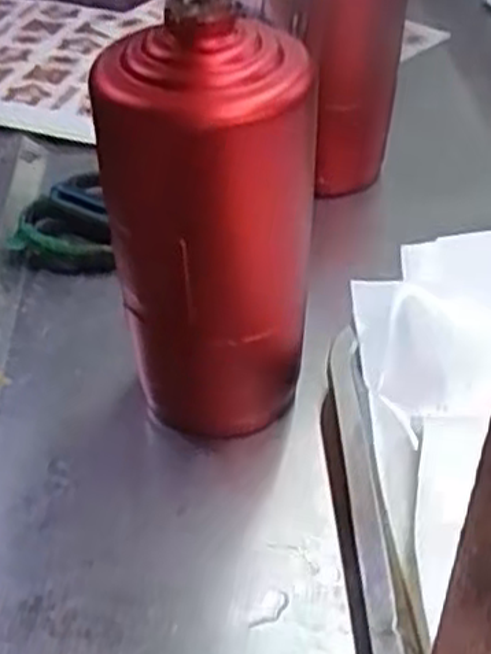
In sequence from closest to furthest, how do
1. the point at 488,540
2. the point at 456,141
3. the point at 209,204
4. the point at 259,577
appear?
the point at 488,540
the point at 209,204
the point at 259,577
the point at 456,141

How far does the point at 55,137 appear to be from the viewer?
62.6 cm

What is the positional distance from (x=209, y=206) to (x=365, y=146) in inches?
10.97

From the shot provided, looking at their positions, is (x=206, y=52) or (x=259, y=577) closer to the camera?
(x=206, y=52)

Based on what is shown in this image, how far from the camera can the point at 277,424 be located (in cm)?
42.9

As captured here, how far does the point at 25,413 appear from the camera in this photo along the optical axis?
0.439 m

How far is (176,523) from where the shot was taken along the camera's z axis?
0.384 m

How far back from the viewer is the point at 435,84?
2.677 feet

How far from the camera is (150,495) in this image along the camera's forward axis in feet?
1.296

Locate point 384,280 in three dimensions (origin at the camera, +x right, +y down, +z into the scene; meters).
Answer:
(0.069, -0.023, 0.452)

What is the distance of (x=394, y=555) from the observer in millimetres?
361

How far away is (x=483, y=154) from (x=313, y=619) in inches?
24.82

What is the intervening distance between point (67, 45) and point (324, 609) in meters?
0.515

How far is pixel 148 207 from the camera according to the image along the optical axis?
340 millimetres

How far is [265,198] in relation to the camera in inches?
12.57

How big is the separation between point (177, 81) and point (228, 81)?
0.058ft

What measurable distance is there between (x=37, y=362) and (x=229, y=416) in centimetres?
11.0

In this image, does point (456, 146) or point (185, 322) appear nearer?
point (185, 322)

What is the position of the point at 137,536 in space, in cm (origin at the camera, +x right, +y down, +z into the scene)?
(-4.4, 8.7, 37.9)

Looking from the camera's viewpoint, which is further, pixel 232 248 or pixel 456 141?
pixel 456 141

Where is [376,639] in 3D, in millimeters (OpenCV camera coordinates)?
(47, 113, 327)

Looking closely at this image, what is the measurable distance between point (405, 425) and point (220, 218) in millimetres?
145

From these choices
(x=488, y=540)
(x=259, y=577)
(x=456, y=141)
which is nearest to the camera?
(x=488, y=540)
